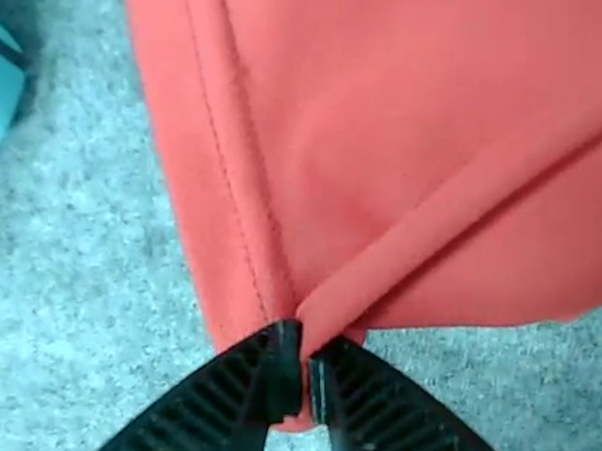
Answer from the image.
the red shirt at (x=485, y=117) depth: 0.121 metres
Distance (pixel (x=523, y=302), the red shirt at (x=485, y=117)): 0.038 metres
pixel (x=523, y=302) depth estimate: 0.127 metres
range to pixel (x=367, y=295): 0.127 metres
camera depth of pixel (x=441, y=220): 0.123 metres
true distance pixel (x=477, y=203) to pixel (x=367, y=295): 0.028 metres
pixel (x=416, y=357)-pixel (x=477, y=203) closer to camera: Pixel (x=477, y=203)
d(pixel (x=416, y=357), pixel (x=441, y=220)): 0.042 metres
